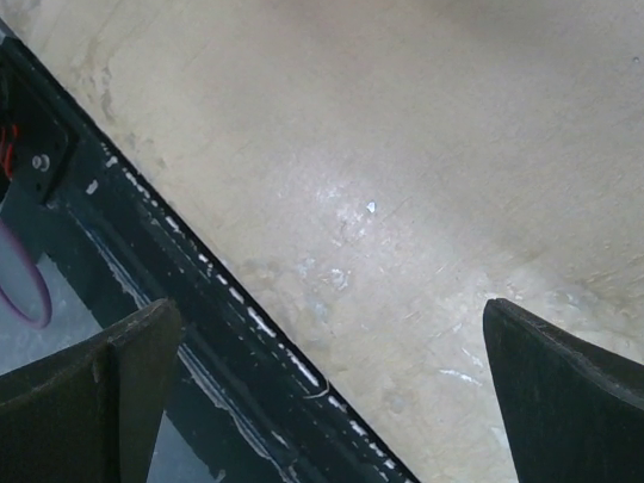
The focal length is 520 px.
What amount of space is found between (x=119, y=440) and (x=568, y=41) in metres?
0.24

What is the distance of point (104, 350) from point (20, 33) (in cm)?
43.8

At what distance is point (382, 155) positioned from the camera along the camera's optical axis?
0.918 feet

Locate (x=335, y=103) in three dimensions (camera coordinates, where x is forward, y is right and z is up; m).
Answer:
(0.292, 0.008, 0.077)

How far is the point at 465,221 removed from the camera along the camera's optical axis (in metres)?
0.26

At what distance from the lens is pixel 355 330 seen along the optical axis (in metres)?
0.29

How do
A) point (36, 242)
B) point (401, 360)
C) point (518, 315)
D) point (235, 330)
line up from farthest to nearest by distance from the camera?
point (36, 242)
point (235, 330)
point (401, 360)
point (518, 315)

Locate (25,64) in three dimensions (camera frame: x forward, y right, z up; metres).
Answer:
(0.432, -0.243, 0.145)

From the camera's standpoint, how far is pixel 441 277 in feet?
0.88

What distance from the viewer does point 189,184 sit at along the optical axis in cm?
35.2

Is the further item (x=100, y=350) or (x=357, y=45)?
(x=357, y=45)

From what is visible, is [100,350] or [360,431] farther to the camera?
[360,431]

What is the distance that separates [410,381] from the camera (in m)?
0.28

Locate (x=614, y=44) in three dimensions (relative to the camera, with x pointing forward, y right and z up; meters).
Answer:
(0.221, 0.127, 0.085)

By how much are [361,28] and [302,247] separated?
0.13 metres

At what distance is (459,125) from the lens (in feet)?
0.84

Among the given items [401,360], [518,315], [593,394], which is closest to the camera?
[593,394]

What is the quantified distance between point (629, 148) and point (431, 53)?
0.10 m

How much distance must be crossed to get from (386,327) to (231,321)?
4.23 inches

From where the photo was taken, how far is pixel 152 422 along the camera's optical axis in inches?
4.98

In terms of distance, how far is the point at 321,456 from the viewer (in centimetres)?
30.6

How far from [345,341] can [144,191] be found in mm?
182

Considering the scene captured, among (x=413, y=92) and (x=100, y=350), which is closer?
(x=100, y=350)
